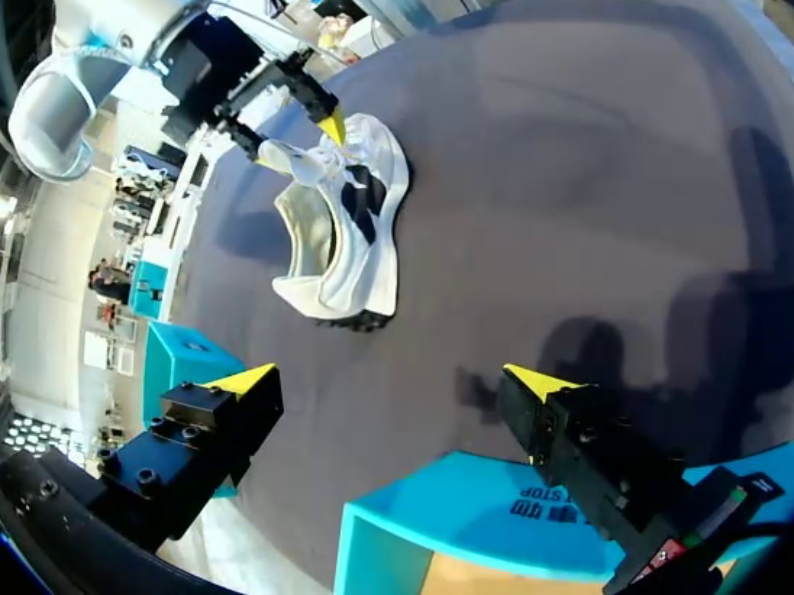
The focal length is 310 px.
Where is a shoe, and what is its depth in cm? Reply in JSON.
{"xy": [341, 212], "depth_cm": 29.8}
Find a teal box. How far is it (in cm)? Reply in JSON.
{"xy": [151, 275], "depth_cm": 122.0}
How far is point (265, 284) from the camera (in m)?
0.507
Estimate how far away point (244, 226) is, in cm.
64.4
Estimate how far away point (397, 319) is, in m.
0.322
